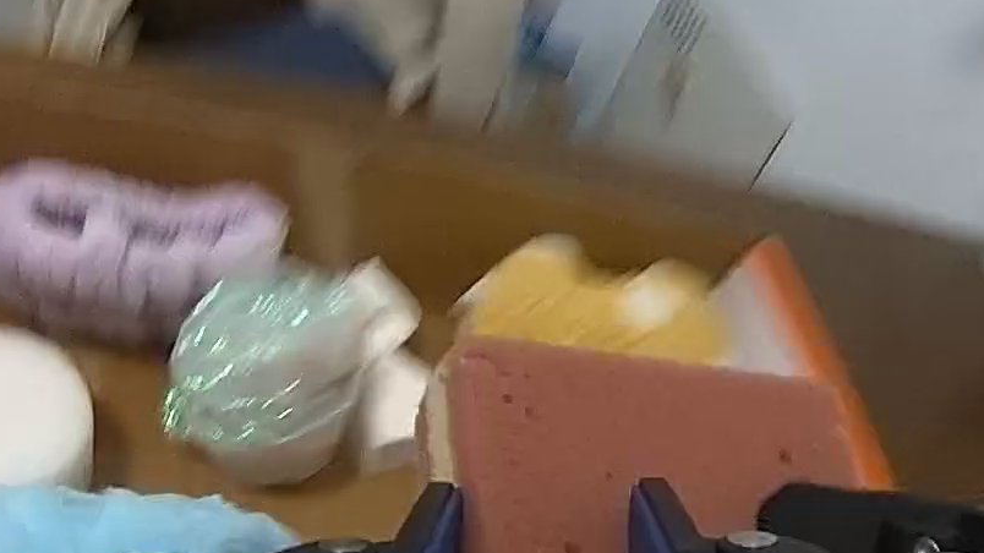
### To bring the reddish-brown sponge block located at x=603, y=493 into the middle of the view after focusing on the shiny green puff, should I tell the operator to pan left or right?
right

### Suppose a gust pushed the reddish-brown sponge block located at x=603, y=493 leftward in the camera's view. Would that bring it nearer to the lilac plush side to side?
yes

### Would the reddish-brown sponge block located at x=603, y=493 need a longer hook than the lilac plush to pull it in to the camera?
no

### Would the shiny green puff appear on the left or right if this photo were shown unmirrored?
left

### In OpenGL-style texture coordinates with v = 0 at the bottom of the image, which has the greater v, the reddish-brown sponge block located at x=603, y=493 or the shiny green puff?
the shiny green puff

